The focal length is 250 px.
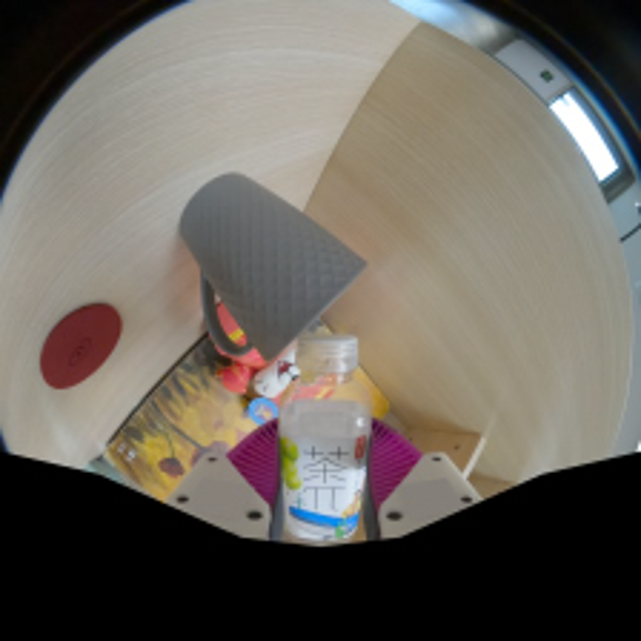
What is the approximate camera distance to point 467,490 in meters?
0.06

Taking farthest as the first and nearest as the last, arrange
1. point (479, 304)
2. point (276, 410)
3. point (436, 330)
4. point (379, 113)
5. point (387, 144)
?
1. point (276, 410)
2. point (436, 330)
3. point (479, 304)
4. point (387, 144)
5. point (379, 113)

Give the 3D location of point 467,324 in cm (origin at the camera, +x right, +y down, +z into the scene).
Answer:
(17.0, 0.6, 25.5)

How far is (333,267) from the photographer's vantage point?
121mm

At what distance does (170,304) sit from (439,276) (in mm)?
278

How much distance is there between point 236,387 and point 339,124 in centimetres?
35.5

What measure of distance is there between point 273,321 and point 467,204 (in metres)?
0.18

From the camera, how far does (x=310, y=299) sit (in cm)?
11.6

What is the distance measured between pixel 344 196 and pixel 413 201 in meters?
0.08

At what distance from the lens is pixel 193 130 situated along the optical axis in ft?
0.26

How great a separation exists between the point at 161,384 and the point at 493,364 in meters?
0.49

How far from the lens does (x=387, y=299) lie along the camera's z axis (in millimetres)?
329

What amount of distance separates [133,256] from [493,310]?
31.3cm

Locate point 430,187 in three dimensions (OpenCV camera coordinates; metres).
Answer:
(0.096, -0.115, 0.181)

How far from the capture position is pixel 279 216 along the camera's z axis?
127mm

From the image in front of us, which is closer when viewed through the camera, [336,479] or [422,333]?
[336,479]

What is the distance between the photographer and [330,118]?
0.16 m

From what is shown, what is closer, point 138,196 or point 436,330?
point 138,196

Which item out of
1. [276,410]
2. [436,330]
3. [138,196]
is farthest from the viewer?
[276,410]

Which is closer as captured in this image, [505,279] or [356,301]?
[505,279]

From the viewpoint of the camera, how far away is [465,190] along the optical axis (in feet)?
0.52

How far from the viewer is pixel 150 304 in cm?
18.0

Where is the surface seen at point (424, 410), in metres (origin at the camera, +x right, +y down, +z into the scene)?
(0.216, 0.189, 0.466)
